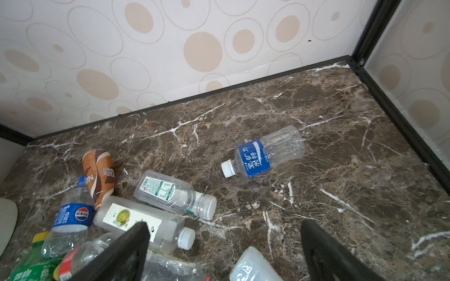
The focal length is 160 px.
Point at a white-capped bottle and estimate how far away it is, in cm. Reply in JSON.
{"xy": [161, 190], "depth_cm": 30.3}
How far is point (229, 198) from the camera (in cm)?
32.6
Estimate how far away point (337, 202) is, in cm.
27.9
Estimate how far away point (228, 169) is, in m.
0.307
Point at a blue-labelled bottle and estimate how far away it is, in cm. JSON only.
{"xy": [280, 146], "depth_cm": 29.0}
